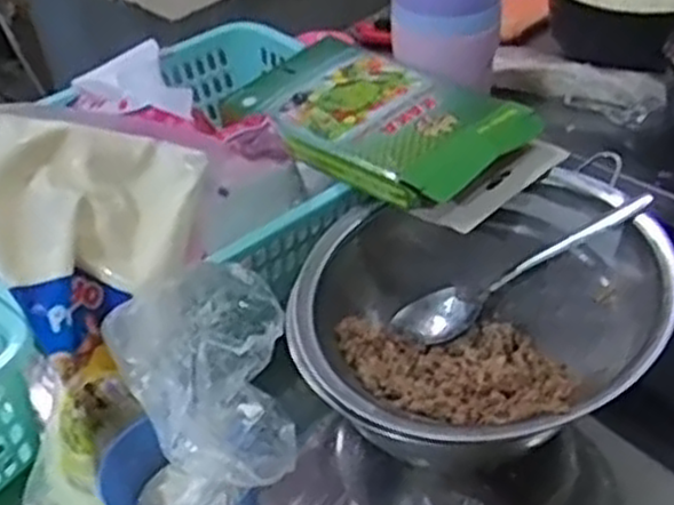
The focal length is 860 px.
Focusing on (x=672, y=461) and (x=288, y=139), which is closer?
(x=672, y=461)

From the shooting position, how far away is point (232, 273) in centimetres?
43.7

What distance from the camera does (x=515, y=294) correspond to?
0.54m

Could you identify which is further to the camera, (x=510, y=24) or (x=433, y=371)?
(x=510, y=24)

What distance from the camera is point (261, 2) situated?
155.9 cm

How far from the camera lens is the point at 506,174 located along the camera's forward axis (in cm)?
54.9

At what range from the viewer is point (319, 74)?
2.056ft

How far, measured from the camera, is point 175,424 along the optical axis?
399mm

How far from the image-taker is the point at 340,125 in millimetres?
575

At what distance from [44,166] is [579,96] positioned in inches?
17.59

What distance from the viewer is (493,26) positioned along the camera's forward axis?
614 millimetres

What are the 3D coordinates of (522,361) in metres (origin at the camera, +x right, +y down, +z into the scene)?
(0.107, 0.063, 0.488)

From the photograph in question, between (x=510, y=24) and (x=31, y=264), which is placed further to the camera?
(x=510, y=24)

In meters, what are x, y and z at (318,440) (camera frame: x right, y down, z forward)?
(-0.011, 0.116, 0.525)

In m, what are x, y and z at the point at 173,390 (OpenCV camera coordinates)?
(-0.076, 0.064, 0.402)

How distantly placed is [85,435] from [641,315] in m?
0.30

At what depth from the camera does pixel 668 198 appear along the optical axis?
2.054 ft

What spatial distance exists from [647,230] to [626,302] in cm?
4.8

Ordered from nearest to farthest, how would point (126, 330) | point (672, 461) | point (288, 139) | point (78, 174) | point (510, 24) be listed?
point (126, 330) → point (78, 174) → point (672, 461) → point (288, 139) → point (510, 24)

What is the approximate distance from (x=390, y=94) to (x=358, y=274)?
0.435 feet

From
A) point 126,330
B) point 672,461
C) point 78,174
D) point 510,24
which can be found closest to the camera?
point 126,330

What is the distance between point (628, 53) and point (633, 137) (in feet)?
0.23

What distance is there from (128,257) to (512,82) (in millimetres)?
394
